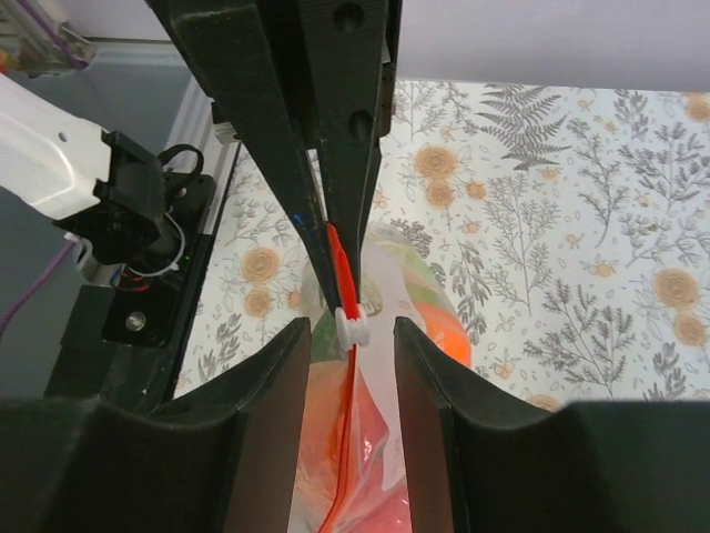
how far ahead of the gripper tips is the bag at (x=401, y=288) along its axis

5.4cm

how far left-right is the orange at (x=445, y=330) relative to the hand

right by 5.2cm

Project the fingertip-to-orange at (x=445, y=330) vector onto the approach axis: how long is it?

5.1cm

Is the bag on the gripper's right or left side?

right

